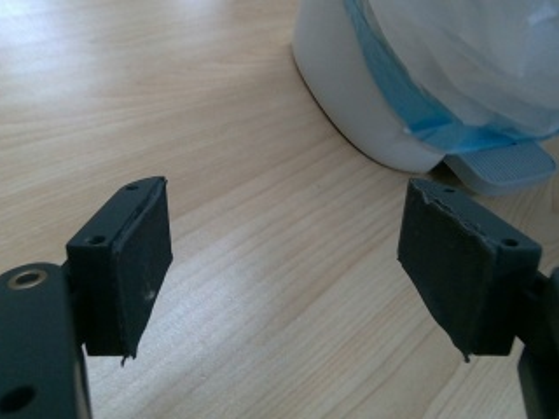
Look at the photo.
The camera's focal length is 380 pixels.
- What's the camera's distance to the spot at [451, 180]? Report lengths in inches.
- 10.4 inches.
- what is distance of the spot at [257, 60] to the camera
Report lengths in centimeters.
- 29.3 centimeters.
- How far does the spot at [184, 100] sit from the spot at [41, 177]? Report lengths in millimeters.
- 100 millimeters.
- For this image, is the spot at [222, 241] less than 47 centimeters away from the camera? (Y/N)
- Y.
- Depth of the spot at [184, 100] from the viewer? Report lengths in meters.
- 0.247 meters.
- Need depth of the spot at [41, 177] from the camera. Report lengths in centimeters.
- 18.8 centimeters.
